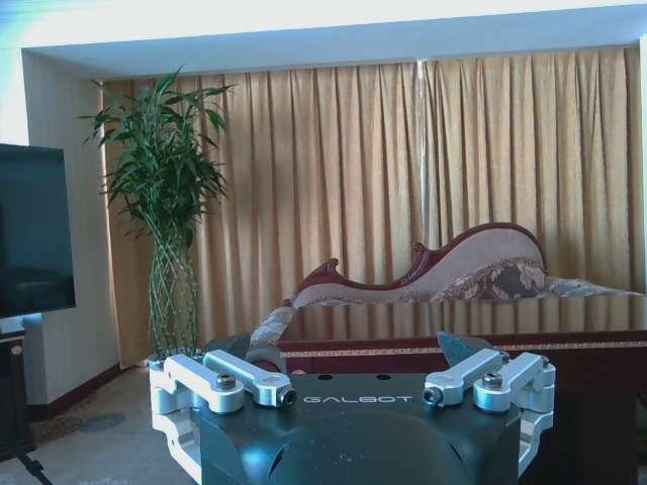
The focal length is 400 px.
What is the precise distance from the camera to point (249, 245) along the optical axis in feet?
10.503

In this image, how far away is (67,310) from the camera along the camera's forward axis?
8.843 feet

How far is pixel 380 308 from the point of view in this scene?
134.8 cm

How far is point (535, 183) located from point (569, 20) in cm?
114.3

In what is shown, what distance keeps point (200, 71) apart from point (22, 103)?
1.144 metres

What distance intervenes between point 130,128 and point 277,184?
114.1cm

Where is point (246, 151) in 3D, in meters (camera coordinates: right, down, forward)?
(-0.625, -0.768, 3.162)

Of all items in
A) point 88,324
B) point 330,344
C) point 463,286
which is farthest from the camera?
point 88,324

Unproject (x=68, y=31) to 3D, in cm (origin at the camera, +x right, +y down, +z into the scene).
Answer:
(-153.8, -129.5, 236.9)

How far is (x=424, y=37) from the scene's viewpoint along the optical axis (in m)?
2.525

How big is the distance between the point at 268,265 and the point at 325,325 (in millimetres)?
2086

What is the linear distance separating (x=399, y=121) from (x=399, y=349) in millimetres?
2446

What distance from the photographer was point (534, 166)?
3.103 metres

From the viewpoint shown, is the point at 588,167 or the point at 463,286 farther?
the point at 588,167

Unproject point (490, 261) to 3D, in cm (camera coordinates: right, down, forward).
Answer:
(103.6, 8.5, 247.8)

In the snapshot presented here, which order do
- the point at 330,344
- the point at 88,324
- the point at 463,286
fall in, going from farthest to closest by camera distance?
the point at 88,324, the point at 463,286, the point at 330,344

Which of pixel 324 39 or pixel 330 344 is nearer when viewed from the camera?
pixel 330 344

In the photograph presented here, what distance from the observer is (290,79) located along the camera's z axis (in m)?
3.125

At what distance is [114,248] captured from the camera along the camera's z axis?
3.185m

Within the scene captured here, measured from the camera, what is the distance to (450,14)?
2260 mm

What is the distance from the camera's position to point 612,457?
1395 millimetres

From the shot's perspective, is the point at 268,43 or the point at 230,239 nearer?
the point at 268,43

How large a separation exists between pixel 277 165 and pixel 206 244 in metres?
0.850
